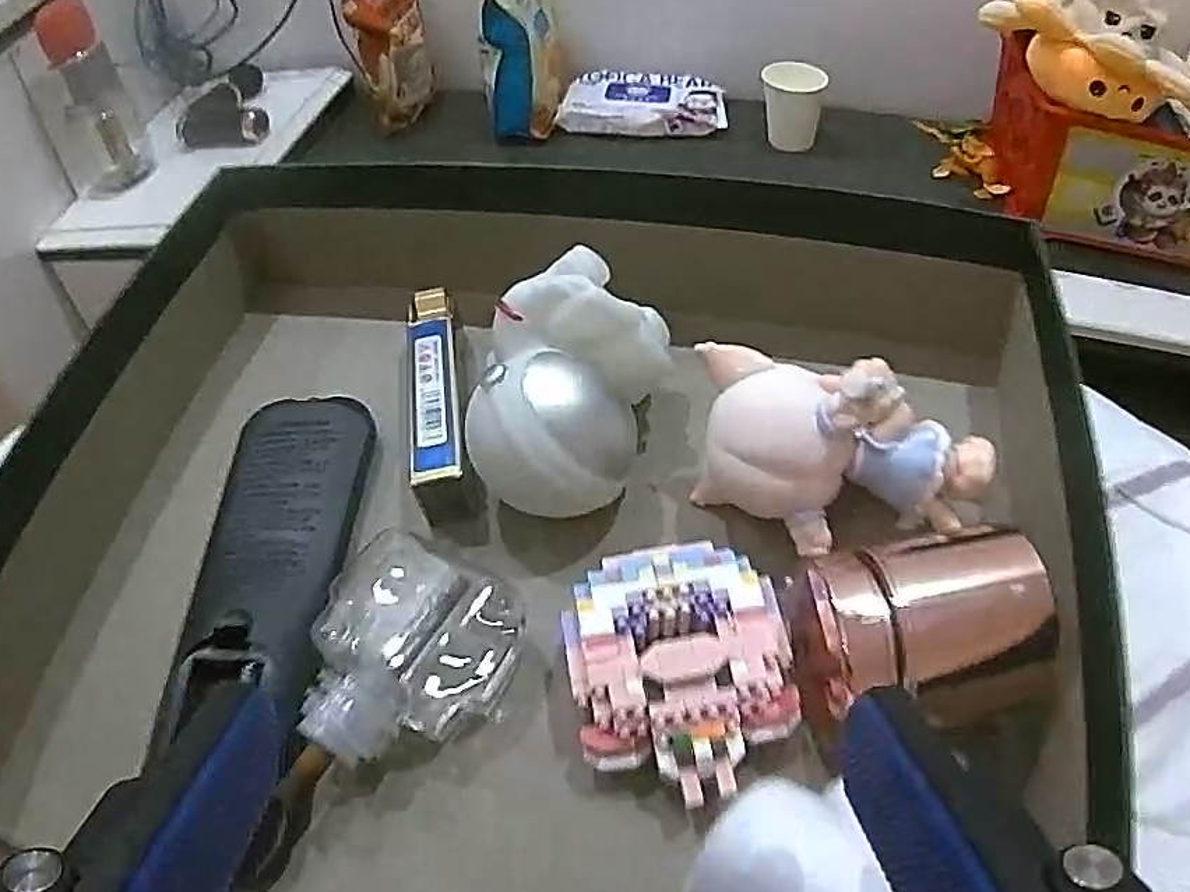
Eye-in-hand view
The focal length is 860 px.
I'm curious, is the pink brick model near (676, 640) wider than 2.8 cm? Return a boolean.
true
With the gripper camera fixed, should the copper cup near (956, 621) be shifted right or left to centre it horizontally?
left
Pretend the robot grabs the copper cup near (956, 621) and brings it to the pink brick model near (676, 640). Does the gripper carry it left or right in the frame?
left
